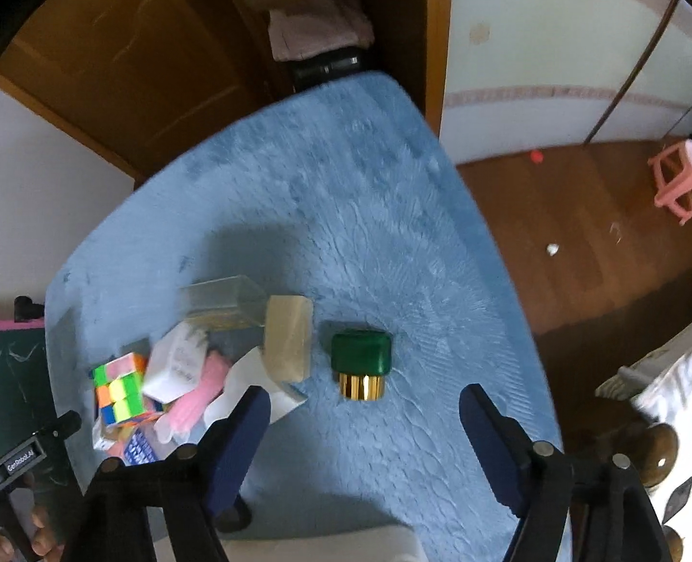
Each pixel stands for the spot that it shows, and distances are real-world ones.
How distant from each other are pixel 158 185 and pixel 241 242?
16.1 centimetres

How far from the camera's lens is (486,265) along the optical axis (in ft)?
0.638

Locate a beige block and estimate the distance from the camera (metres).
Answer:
(288,338), 0.182 metres

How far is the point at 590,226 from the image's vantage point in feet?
2.505

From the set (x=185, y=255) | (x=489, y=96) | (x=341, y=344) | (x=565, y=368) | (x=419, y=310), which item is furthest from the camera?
(x=565, y=368)

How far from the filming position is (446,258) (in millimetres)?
202

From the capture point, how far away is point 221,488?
0.062m

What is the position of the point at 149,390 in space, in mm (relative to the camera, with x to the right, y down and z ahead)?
(-158, 81, 187)

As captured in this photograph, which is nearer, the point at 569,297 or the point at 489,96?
the point at 489,96

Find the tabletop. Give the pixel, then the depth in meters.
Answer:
(362, 186), 0.227 meters

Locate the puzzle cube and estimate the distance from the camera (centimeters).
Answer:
[119, 389], 18.1 centimeters

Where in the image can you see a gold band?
[361, 388]

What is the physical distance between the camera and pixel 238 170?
259 millimetres

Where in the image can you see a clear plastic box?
(222,300)

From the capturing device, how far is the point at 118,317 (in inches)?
10.22

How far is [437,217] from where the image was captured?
209mm

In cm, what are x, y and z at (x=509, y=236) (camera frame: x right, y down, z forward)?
(50.1, -14.9, 81.9)

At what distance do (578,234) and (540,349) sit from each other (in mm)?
423

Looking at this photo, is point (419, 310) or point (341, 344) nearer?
point (341, 344)

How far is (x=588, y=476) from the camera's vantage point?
4.8 centimetres

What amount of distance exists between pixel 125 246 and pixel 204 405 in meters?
0.217

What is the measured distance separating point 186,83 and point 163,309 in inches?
42.30
